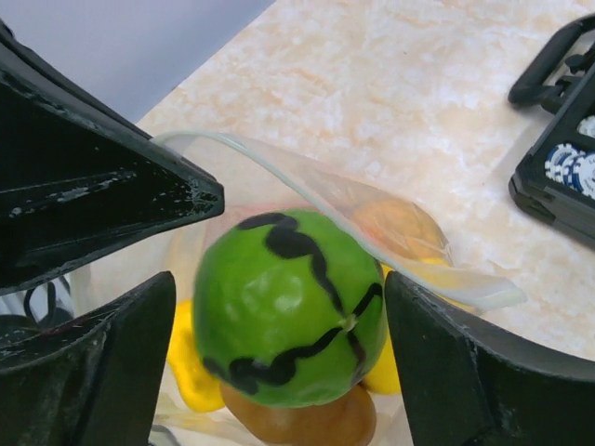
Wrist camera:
By my estimate, pixel x=118, y=126 is 0.121 m from the camera.
In this image, the depth of pixel x=569, y=286 is roughly 0.336 m.
The estimated depth of pixel x=339, y=329 from the camera is 0.133 m.
In this image, the depth of pixel x=231, y=44 is roughly 0.567 m.
From the lens, pixel x=144, y=32 is about 0.537 m away.
Seen from the camera, pixel x=72, y=252 lies at a depth of 0.126 m.
